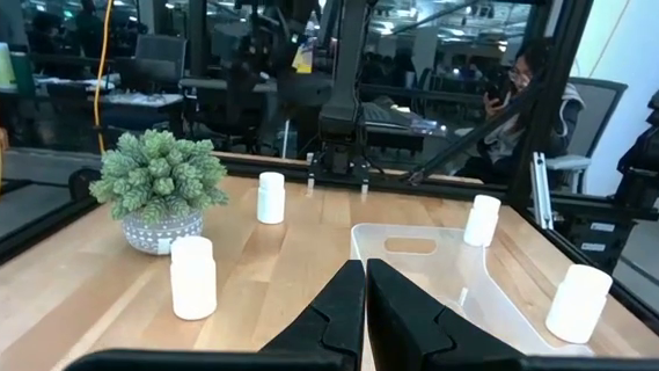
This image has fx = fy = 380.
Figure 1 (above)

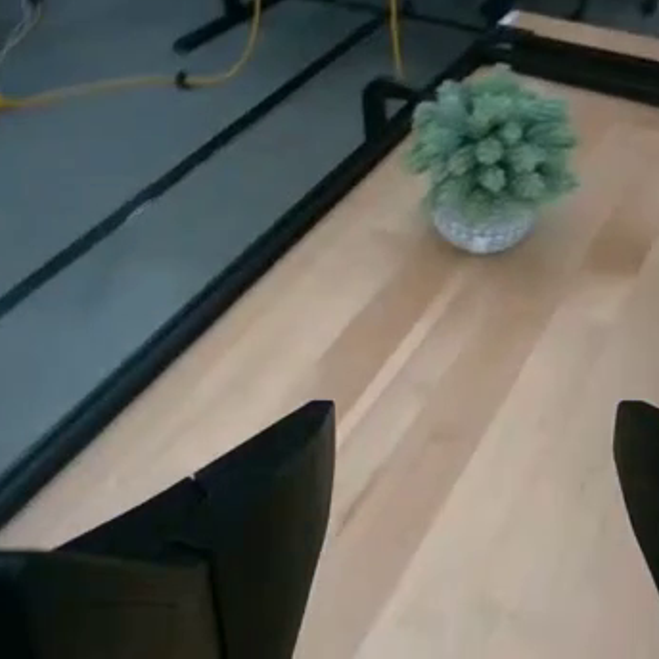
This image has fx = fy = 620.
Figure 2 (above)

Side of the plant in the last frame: right.
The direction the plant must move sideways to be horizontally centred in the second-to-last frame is right.
